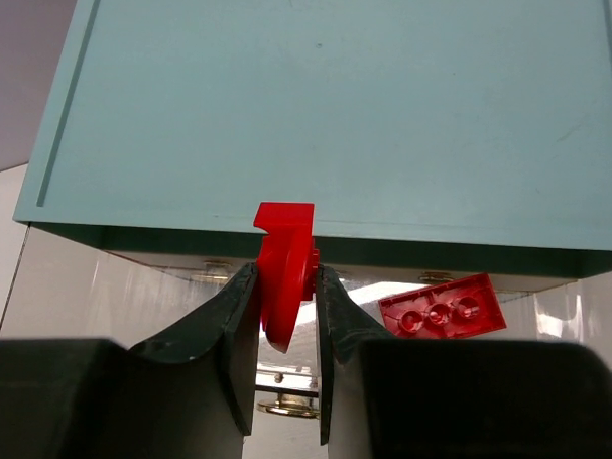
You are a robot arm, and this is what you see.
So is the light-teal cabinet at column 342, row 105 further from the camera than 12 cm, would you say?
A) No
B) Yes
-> B
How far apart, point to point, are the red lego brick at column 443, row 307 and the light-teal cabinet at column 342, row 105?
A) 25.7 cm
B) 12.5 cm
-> B
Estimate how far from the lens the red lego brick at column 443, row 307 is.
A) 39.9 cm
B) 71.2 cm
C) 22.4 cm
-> C
